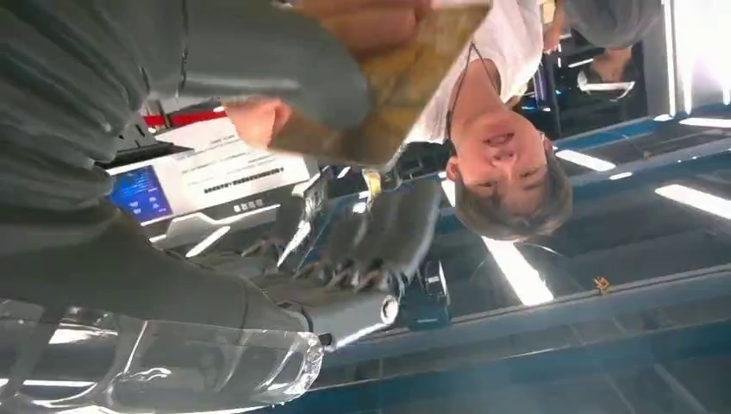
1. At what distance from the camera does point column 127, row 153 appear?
125.0 cm.
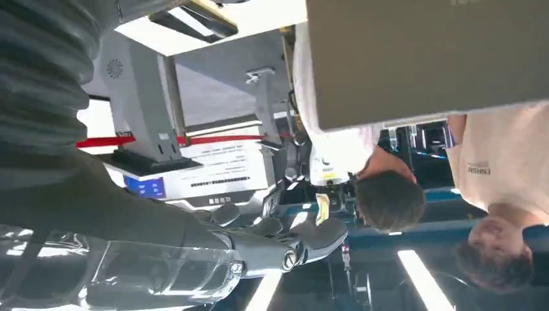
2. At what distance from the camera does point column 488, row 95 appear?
26.0 cm.
